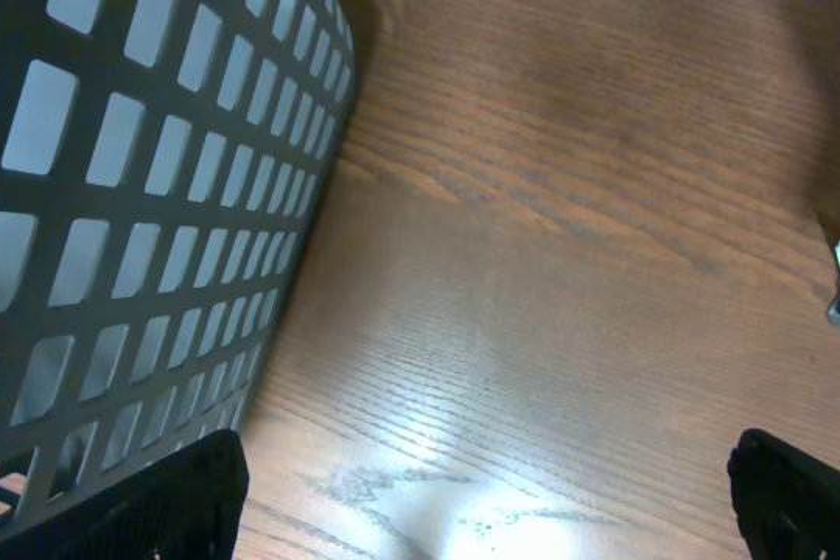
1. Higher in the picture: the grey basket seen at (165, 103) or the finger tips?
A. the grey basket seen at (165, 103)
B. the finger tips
A
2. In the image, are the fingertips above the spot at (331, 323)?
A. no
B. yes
A
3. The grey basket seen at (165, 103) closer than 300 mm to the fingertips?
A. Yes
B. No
A
